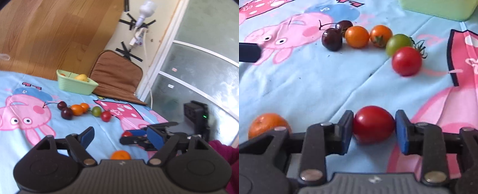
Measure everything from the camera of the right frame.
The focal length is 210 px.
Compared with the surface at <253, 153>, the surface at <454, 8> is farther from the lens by 8.2 inches.
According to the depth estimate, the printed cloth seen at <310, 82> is 8.8 inches from the camera.
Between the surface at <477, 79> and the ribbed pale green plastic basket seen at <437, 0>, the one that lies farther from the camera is the ribbed pale green plastic basket seen at <437, 0>.
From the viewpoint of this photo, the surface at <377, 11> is 13.9 inches away.
